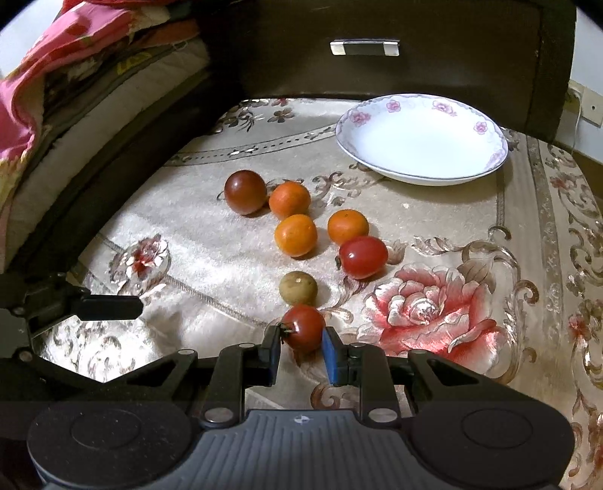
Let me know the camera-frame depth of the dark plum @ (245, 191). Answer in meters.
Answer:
approximately 0.235 meters
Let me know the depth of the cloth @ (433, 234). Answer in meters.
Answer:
approximately 0.202 meters
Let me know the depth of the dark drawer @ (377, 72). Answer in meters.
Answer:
approximately 0.298 meters
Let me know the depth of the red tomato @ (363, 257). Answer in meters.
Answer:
approximately 0.180 meters
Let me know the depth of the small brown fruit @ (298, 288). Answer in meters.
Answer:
approximately 0.179 meters
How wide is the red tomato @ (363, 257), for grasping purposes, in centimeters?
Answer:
approximately 3.3 centimeters
